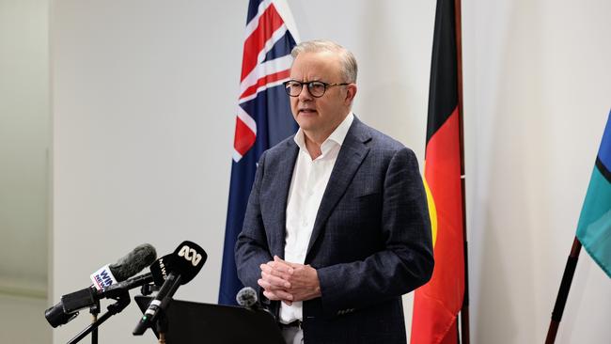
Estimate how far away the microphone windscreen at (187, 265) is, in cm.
334.2
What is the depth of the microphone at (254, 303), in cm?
338.0
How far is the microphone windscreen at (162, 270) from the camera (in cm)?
333.9
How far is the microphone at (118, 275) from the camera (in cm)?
339.7
